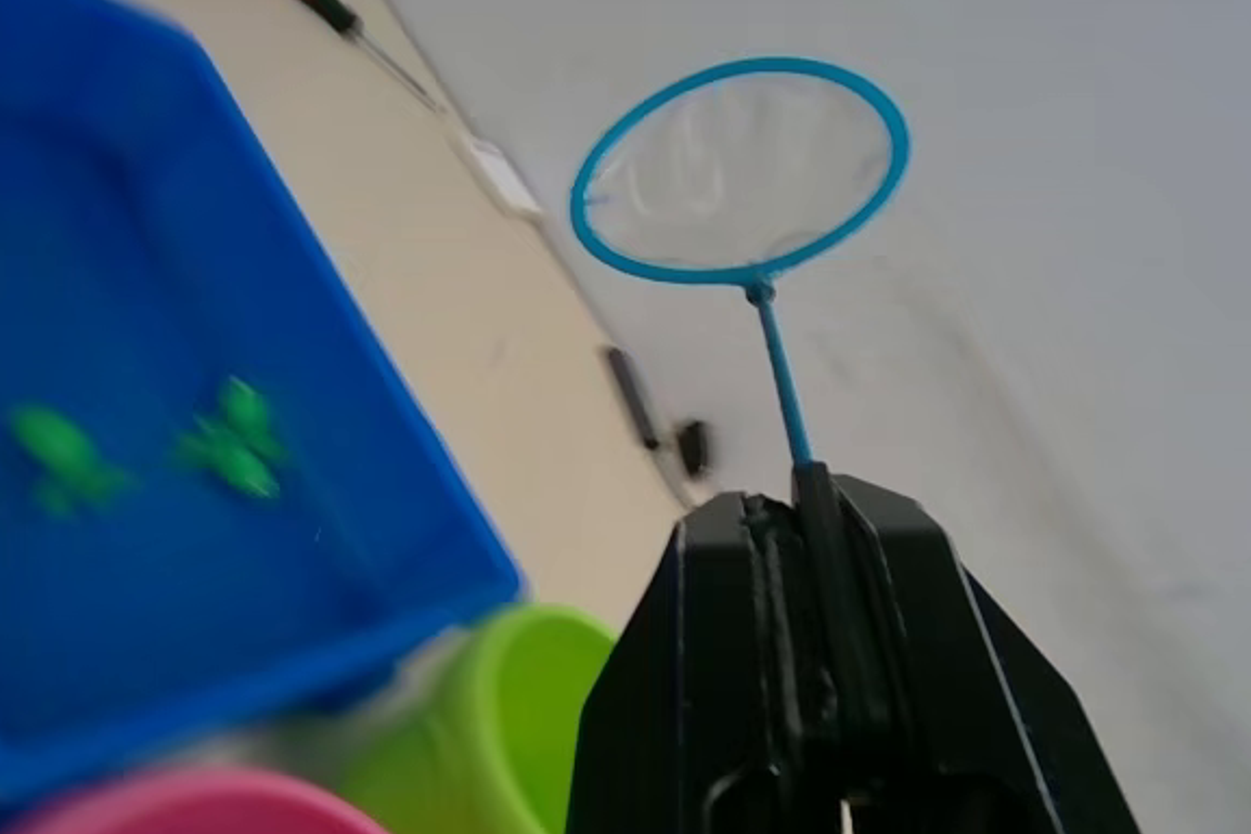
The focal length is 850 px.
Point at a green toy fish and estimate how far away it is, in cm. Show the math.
Location: (79, 477)
Edge pixels: (9, 415), (100, 506)
Apparent span = √((100 - 9)² + (506 - 415)²) = 129 px
True span ≈ 3.9 cm
Depth = focal length × true span / apparent span = 850 × 3.9 / 129 = 25.7 cm
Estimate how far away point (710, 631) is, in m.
0.065
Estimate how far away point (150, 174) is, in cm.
35.6
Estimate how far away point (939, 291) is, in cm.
59.1
